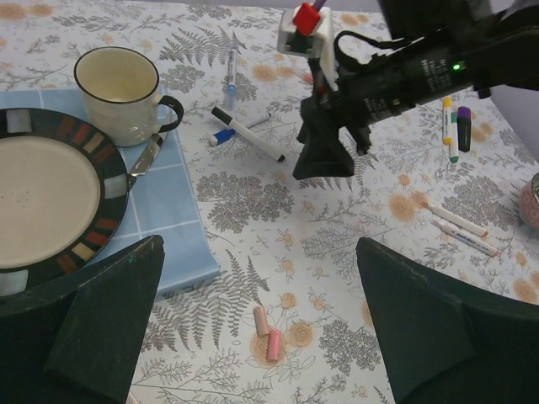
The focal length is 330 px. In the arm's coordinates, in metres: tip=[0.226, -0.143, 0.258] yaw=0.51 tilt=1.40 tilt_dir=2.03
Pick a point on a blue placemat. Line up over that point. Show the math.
Blue placemat: pixel (162, 208)
Spot straight below the gripper: (199, 329)
Offset right in the picture: about -0.058 m
Offset up in the picture: about 0.136 m
Picture right, in the arm's axes = (cos(yaw), sin(yaw)) = (cos(0.51), sin(0.51)) = (0.873, 0.488)
Picture up, in the arm's axes = (-sin(yaw), cos(yaw)) = (-0.488, 0.873)
Move = offset right * picture right + offset up * picture up = -0.058 * (0.873, 0.488) + 0.136 * (-0.488, 0.873) = (-0.117, 0.090) m
Goal = tip + move = (0.226, -0.143) + (-0.117, 0.090) = (0.109, -0.053) m
Distance to move = sqrt((-0.117)^2 + 0.090^2) = 0.148 m
Lined up already (within 0.02 m)? 0.148 >= 0.02, so no
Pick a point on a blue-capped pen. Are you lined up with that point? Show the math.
Blue-capped pen: pixel (221, 136)
Spot straight below the gripper: (199, 329)
Offset right in the picture: about 0.005 m
Offset up in the picture: about 0.253 m
Picture right, in the arm's axes = (cos(yaw), sin(yaw)) = (cos(0.51), sin(0.51)) = (0.873, 0.488)
Picture up, in the arm's axes = (-sin(yaw), cos(yaw)) = (-0.488, 0.873)
Move = offset right * picture right + offset up * picture up = 0.005 * (0.873, 0.488) + 0.253 * (-0.488, 0.873) = (-0.119, 0.223) m
Goal = tip + move = (0.226, -0.143) + (-0.119, 0.223) = (0.107, 0.080) m
Distance to move = sqrt((-0.119)^2 + 0.223^2) = 0.253 m
Lined up (within 0.02 m)? 0.253 >= 0.02, so no
